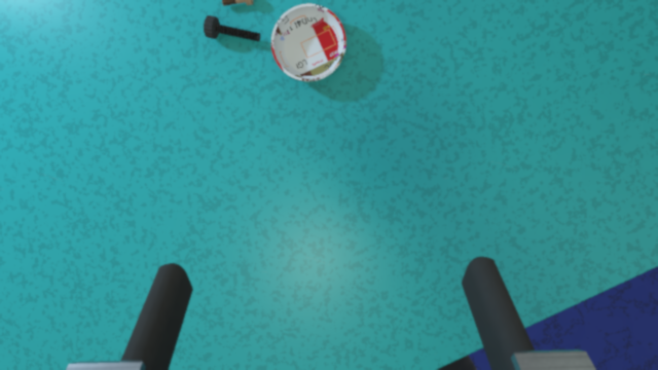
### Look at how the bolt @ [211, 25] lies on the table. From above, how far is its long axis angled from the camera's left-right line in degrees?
13

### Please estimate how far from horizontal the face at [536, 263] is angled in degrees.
0

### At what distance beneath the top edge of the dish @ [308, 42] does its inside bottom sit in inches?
0.6

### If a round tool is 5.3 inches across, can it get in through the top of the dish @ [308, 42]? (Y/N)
N.

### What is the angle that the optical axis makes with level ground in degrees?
84

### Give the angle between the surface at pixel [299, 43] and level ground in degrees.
0

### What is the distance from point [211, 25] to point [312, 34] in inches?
3.6

